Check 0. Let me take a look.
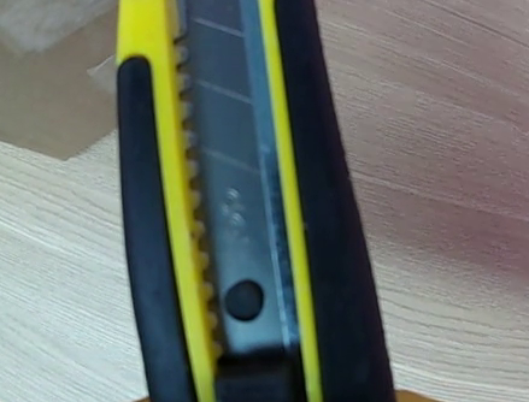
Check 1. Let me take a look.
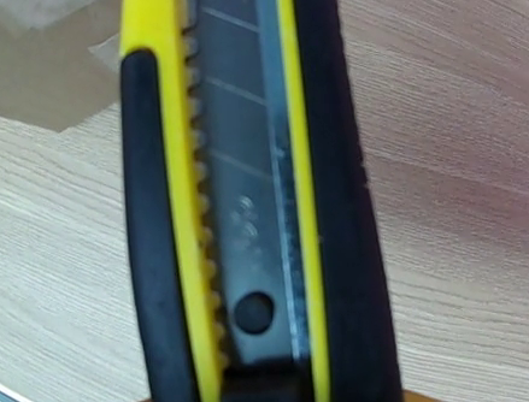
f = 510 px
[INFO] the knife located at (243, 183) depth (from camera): 6.0 cm
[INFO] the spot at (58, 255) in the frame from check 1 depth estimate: 23.7 cm
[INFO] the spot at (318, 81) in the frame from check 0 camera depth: 6.3 cm
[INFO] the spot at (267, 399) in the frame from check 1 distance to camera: 5.5 cm
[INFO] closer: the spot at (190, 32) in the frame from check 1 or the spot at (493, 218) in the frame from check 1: the spot at (190, 32) in the frame from check 1
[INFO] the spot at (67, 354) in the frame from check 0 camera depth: 24.2 cm
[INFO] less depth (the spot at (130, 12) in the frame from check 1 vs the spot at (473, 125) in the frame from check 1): the spot at (130, 12) in the frame from check 1
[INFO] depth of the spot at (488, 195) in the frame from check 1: 23.2 cm
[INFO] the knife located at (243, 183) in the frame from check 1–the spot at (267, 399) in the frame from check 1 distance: 2.5 cm
